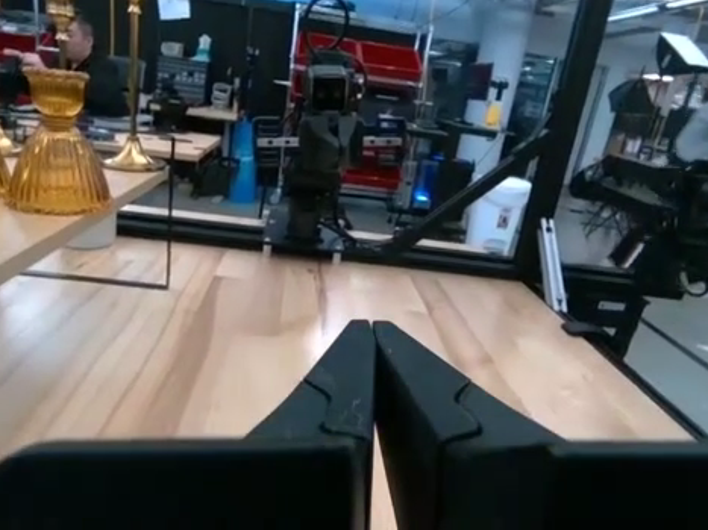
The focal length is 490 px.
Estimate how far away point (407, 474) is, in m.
0.076
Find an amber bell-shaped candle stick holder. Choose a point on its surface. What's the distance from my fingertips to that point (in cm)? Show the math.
Where the fingertips would meet: at (373, 348), depth ~ 11.0 cm
Amber bell-shaped candle stick holder: at (59, 187), depth ~ 32.9 cm
Ahead = object depth - fingertip depth = 32.9 - 11.0 = 21.9 cm
Right of the fingertips ~ -19.1 cm
Down from the fingertips ~ -7.0 cm
Straight-line distance = sqrt(ahead**2 + right**2 + down**2) = sqrt(21.9**2 + (-19.1)**2 + (-7.0)**2) = 29.9 cm
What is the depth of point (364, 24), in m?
3.529
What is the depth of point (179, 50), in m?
3.300
